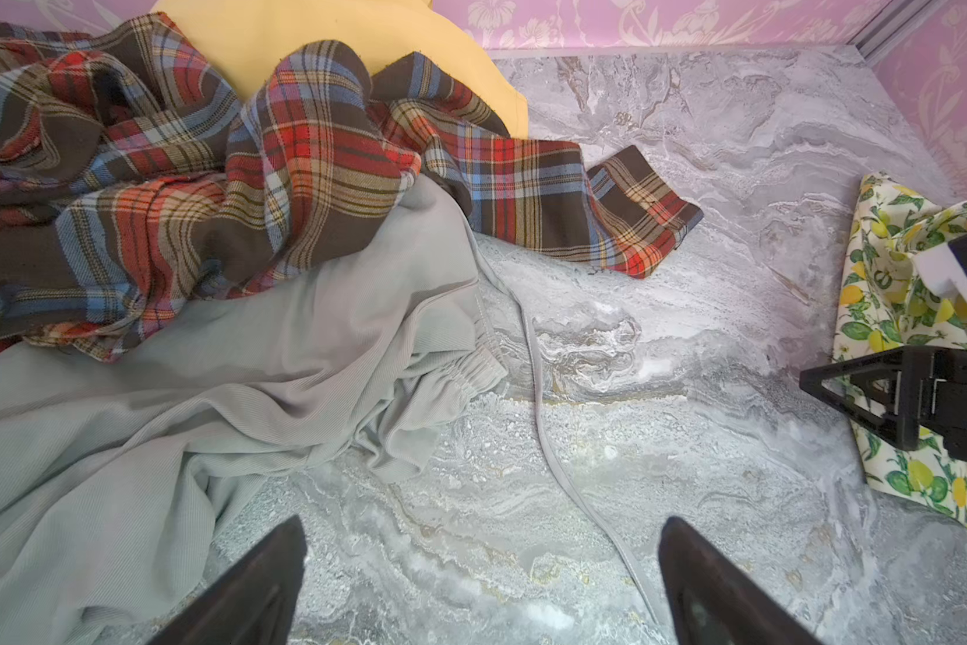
- left or right of the gripper, the grey garment seen at (x=230, y=396)?
= left
- How far ahead of your fingertips is the grey garment seen at (x=230, y=396), counting only the way the gripper faces in millimeters? Leave out the unit.
= 122
- For the grey drawstring seen at (x=563, y=476), what's the left/right correction for the gripper in millimeters? Leave out the unit. Use signs: + is left.
= -63
- how far is the grey drawstring seen at (x=563, y=476) in front of gripper along the direction its pointing
(in millimeters) Leave out the unit.
= 149
